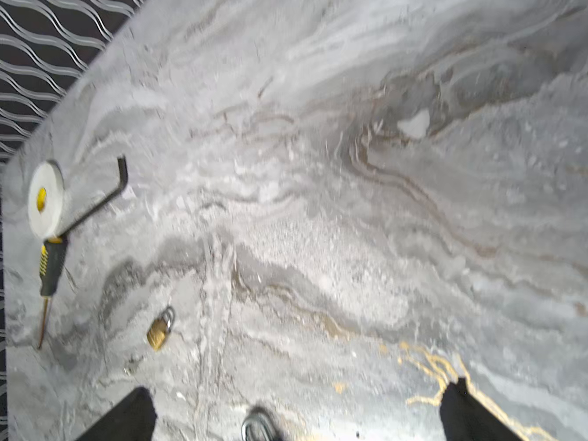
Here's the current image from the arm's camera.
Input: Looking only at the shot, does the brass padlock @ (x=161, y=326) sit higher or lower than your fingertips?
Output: Higher
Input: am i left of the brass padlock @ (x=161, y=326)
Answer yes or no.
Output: No
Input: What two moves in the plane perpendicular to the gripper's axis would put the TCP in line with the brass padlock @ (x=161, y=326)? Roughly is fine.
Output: Left by 6 in, down by 6 in
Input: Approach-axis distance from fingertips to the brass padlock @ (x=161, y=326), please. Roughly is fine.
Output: 7 in
